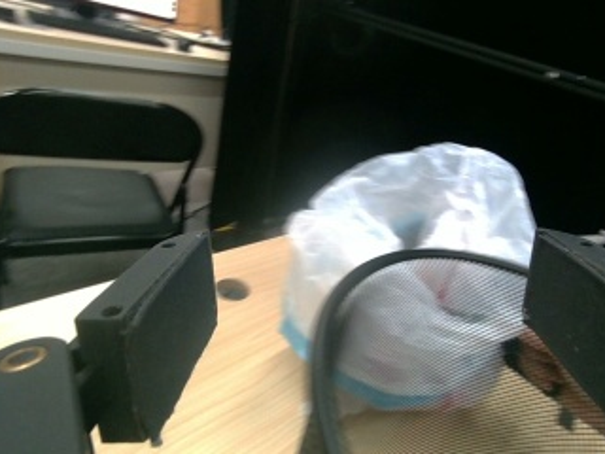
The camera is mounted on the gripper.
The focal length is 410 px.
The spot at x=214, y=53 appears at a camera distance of 174 centimetres.
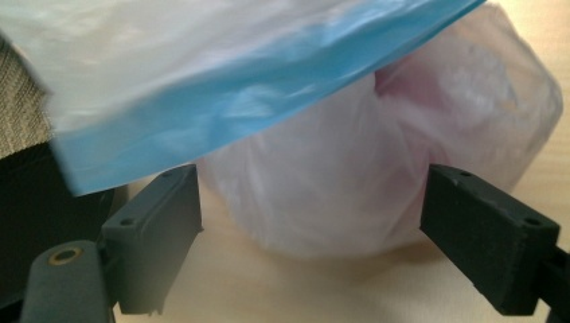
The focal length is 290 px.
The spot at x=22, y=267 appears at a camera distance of 19 centimetres.
